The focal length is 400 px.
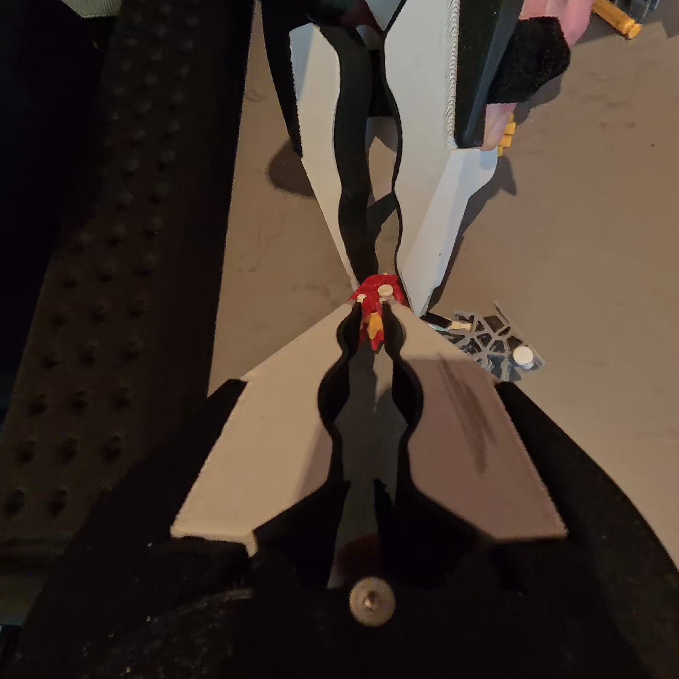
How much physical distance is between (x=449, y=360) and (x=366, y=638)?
67 millimetres

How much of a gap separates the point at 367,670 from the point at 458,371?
0.218 feet

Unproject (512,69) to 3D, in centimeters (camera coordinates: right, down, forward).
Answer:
(5.4, -8.3, 11.9)

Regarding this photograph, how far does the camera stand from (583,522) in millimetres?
61

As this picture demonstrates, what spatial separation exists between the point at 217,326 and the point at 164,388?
0.041 metres

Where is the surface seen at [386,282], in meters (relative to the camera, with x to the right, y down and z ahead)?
(0.020, -0.022, 0.159)

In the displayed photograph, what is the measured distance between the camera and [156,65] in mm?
263

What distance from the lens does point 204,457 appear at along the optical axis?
78mm

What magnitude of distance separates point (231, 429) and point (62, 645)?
0.130 feet

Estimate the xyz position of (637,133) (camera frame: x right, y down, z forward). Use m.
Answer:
(0.140, -0.095, 0.174)

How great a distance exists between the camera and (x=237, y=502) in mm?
69

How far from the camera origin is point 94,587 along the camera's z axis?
5.9 centimetres

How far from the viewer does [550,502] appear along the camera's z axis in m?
0.064

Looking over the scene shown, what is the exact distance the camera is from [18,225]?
255 mm

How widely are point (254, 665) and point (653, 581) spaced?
0.056 m

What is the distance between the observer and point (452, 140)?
0.116 m

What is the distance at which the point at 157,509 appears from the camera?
0.069 metres
